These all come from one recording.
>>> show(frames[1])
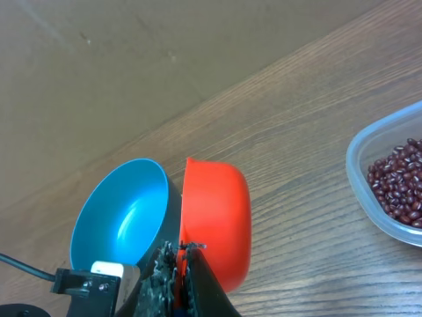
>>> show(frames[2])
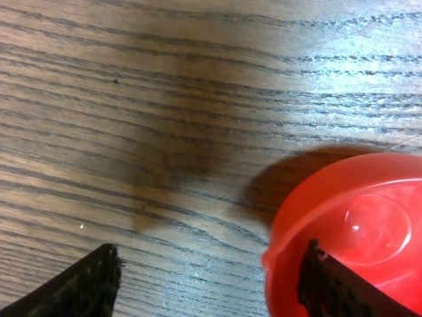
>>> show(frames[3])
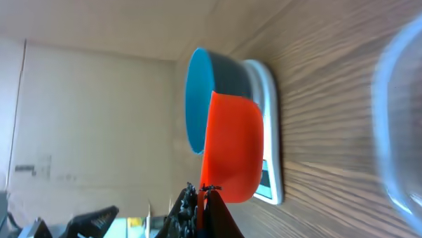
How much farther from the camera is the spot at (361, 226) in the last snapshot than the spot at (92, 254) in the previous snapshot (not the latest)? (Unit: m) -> 0.128
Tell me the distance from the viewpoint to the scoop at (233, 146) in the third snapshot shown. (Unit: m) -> 0.116
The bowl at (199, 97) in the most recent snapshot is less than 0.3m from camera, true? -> no
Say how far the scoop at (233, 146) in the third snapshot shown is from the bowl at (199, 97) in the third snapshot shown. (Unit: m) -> 0.325
